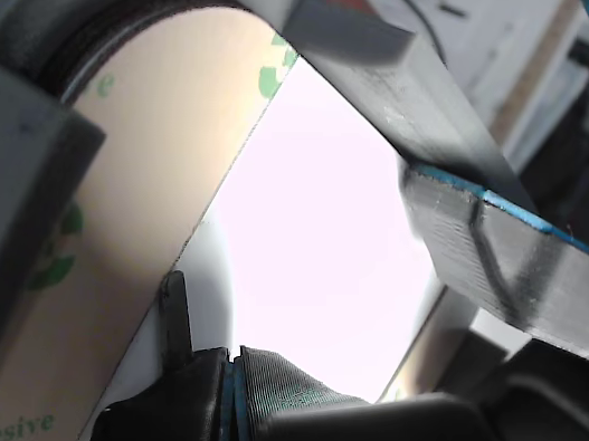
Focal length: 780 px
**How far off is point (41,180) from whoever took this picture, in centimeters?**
6.7 cm.

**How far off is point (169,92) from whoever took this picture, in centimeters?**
9.6 cm.

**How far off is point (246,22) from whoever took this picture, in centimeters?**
10.0 cm.

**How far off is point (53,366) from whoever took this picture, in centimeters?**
10.0 cm.

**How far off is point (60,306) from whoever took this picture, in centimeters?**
9.7 cm.

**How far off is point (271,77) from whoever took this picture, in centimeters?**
10.9 cm.

